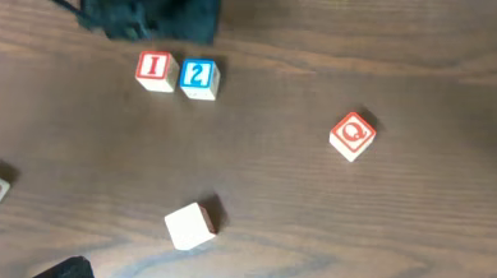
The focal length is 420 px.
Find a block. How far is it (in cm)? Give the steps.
Location: (353, 133)
Endpoints: (338, 150), (366, 122)
Size in pixels = √((366 − 338)² + (150 − 122)²) = 40 px
Physical size ≈ 3.6 cm
Distance from the camera = focal length × physical size ÷ size in pixels = 420 × 3.6 ÷ 40 = 37.8 cm
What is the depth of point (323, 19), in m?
0.442
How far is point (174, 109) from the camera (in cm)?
42.2
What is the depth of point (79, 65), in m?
0.443
